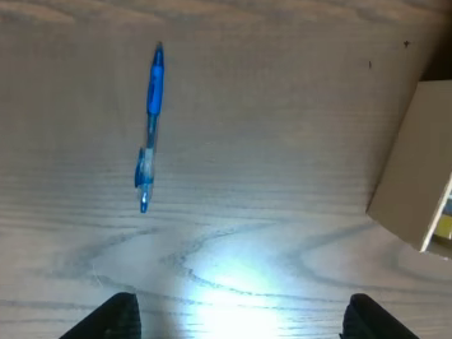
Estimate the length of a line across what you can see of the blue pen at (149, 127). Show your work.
True span: about 14.7 cm
Edge pixels: (141, 210), (158, 43)
Apparent span = sqrt((158 - 141)^2 + (210 - 43)^2) = 168 px
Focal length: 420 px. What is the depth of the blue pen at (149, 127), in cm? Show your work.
Distance = focal length * true span / apparent span = 420 * 14.7 / 168 = 36.8 cm
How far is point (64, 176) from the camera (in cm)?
36.5
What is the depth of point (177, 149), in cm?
37.0
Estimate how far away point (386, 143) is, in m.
0.39
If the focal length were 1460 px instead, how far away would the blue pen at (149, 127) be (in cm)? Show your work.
Distance = focal length * true span / apparent span = 1460 * 14.7 / 168 = 127.8 cm
